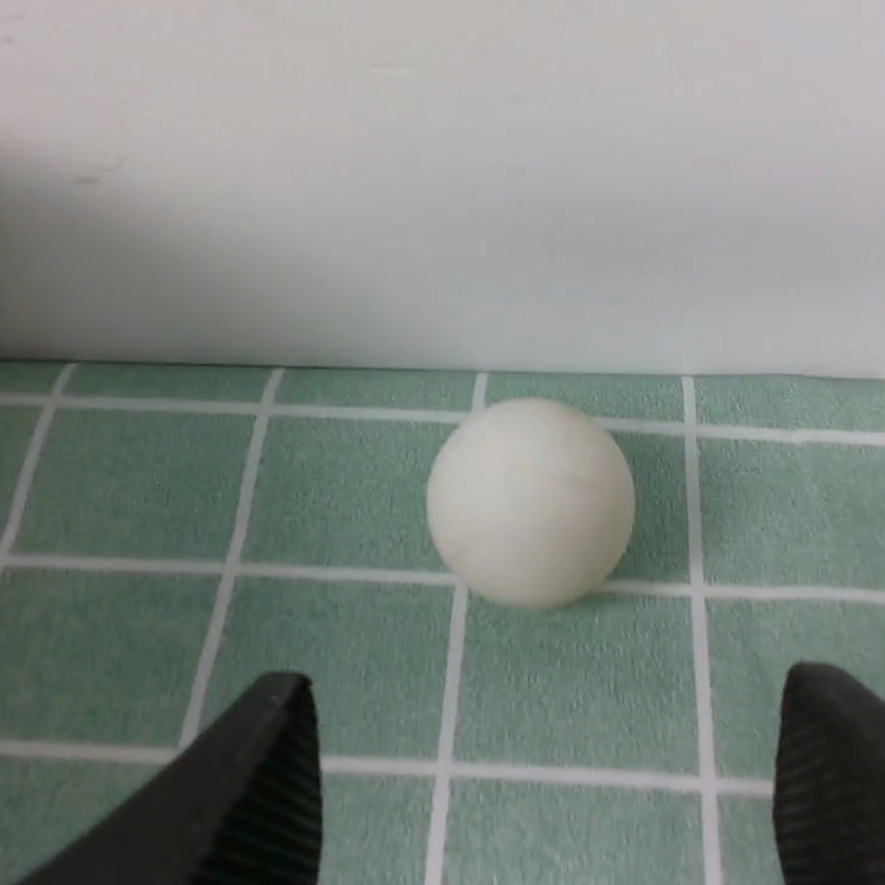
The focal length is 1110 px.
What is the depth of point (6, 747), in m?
0.21
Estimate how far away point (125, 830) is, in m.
0.09
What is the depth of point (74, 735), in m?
0.21
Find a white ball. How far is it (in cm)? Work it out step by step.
Pixel: (532, 483)
Opposite edges: (427, 503), (634, 503)
Size in the image = 634 − 427 = 207 px
Actual size ≈ 4.0 cm
Distance from the camera = focal length × actual size ÷ size in the image = 1110 × 4.0 ÷ 207 = 21.4 cm
